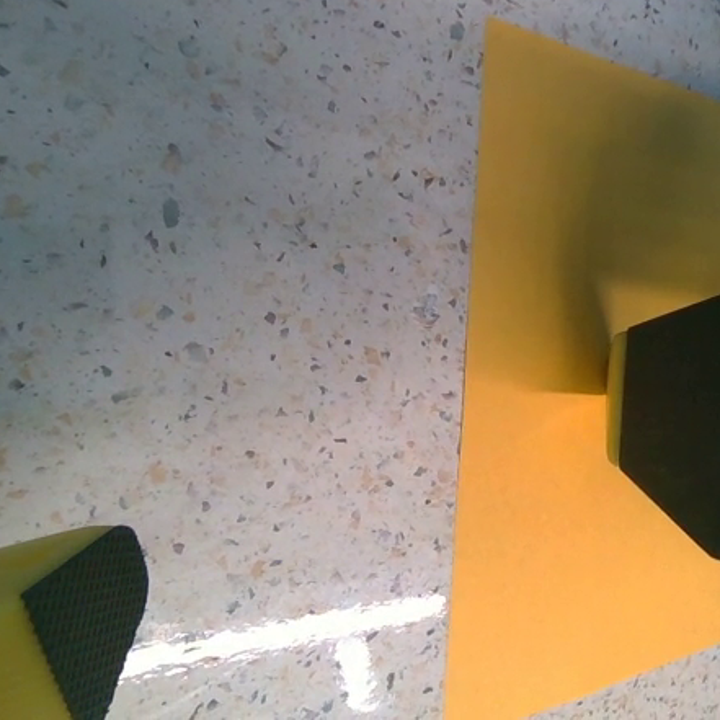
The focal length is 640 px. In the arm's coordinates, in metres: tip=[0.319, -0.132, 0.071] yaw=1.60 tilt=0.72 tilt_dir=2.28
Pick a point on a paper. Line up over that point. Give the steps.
Paper: pixel (637, 198)
Where the gripper would land: (295, 468)
Gap right in the image ~ 0.112 m
Gap up in the image ~ 0.070 m
Image right, in the arm's axes = (cos(yaw), sin(yaw)) = (cos(1.60), sin(1.60)) = (-0.029, 1.000)
Image up, in the arm's axes = (-sin(yaw), cos(yaw)) = (-1.000, -0.029)
Move = gap right * image right + gap up * image up = 0.112 * (-0.029, 1.000) + 0.070 * (-1.000, -0.029) = (-0.073, 0.110) m
New position = tip + move = (0.319, -0.132) + (-0.073, 0.110) = (0.246, -0.022) m
Distance to move = sqrt((-0.073)**2 + 0.110**2) = 0.132 m
Lined up before the move (within 0.02 m)? 0.132 >= 0.02, so no
